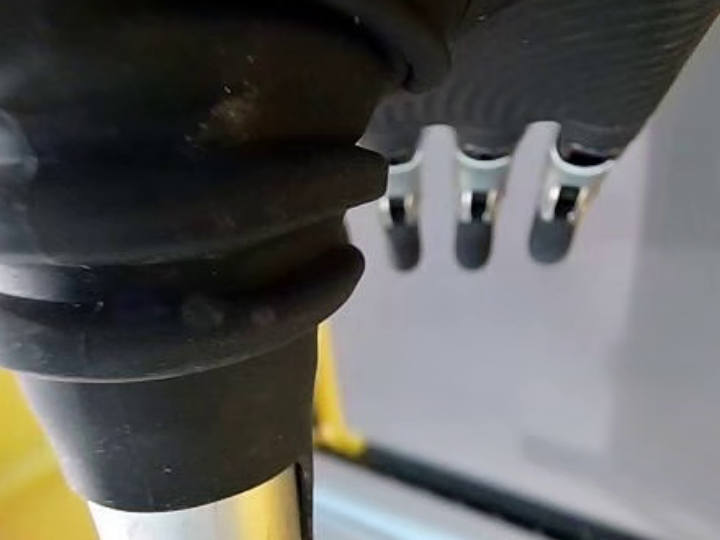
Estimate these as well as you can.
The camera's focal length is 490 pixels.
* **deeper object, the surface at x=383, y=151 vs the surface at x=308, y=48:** The surface at x=383, y=151
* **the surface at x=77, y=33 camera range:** 2.0 inches
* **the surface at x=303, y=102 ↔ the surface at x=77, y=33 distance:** 0.9 inches
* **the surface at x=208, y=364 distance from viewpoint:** 2.6 inches
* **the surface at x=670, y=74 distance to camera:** 3.8 inches
